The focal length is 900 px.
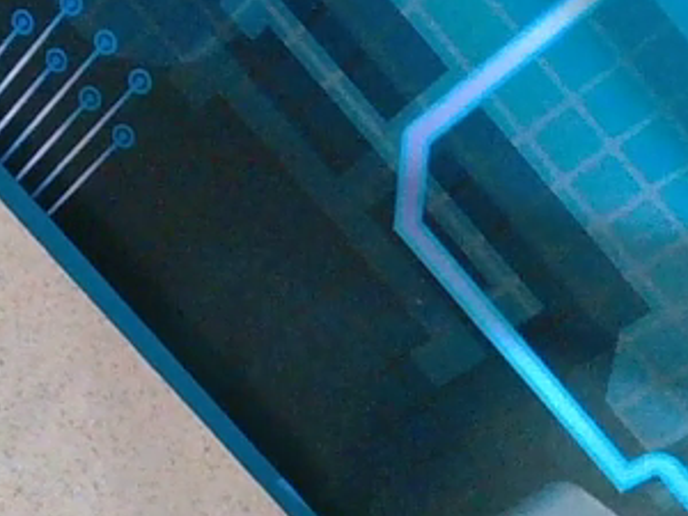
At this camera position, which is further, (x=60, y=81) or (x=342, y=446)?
(x=342, y=446)

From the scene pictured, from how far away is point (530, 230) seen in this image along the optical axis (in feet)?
1.98

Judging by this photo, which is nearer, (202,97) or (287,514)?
(202,97)

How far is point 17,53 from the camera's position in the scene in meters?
0.64

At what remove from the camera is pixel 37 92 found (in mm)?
648

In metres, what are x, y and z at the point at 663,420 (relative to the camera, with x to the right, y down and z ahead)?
(0.212, 0.110, 0.629)

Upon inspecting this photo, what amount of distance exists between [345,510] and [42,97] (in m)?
0.40

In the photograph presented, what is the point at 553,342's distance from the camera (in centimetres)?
62.7

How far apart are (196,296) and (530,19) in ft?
1.00

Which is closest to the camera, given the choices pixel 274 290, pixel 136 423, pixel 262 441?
pixel 136 423

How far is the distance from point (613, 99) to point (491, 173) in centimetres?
8.2

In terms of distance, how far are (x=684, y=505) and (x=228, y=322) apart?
346 mm

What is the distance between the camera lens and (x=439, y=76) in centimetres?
58.2

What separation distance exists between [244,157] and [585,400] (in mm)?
288

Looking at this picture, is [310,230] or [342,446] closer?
[310,230]

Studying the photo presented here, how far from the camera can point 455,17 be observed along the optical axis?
0.57m

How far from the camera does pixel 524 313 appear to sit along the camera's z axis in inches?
24.54

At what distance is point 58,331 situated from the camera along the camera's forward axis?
23.60 inches

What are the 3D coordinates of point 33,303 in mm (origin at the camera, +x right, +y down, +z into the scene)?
(-216, 31, 597)

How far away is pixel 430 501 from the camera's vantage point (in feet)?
2.27

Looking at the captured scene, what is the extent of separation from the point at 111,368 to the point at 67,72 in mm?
218

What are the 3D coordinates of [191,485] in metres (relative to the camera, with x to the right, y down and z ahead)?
(-0.107, 0.159, 0.611)

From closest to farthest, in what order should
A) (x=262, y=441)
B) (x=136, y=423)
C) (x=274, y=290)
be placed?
(x=136, y=423), (x=274, y=290), (x=262, y=441)
